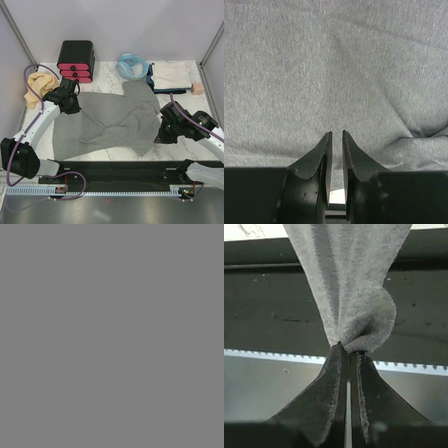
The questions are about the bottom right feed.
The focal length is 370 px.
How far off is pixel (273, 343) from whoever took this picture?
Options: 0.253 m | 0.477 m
0.477 m

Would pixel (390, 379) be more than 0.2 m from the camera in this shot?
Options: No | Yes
Yes

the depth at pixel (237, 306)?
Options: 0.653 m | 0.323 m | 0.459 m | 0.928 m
0.459 m

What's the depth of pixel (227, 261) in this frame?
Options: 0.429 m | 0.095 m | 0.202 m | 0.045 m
0.429 m

